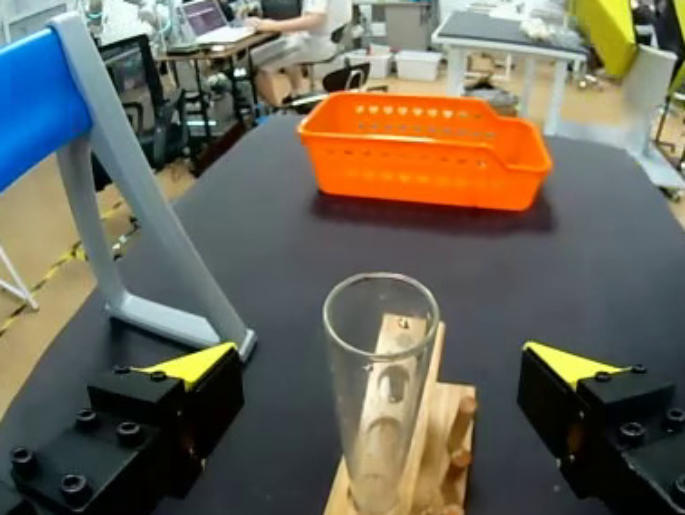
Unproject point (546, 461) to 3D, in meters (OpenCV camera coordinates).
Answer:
(0.134, 0.147, 0.212)

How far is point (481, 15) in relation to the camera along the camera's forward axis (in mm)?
2133

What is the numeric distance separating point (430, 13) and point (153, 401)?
404.1cm

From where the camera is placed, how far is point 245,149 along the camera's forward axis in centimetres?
59.4

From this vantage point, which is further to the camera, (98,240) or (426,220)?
(426,220)

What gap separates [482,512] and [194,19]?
7.563 feet

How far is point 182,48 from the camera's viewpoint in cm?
168.3

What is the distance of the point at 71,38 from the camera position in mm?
152

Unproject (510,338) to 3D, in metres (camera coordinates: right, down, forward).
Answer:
(0.138, 0.071, 0.297)

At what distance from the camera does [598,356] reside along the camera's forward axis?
26.6cm

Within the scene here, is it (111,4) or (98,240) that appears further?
(111,4)

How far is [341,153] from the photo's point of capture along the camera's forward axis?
1.386 ft

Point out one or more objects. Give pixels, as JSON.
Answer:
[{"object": "clear test tube", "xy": [381, 381]}]

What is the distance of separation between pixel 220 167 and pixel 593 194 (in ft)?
1.783

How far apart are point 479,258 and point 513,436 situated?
190 millimetres

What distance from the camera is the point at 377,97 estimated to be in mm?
505

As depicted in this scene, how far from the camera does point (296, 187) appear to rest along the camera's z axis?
49.4 cm

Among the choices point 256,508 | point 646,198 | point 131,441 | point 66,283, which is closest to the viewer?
point 131,441
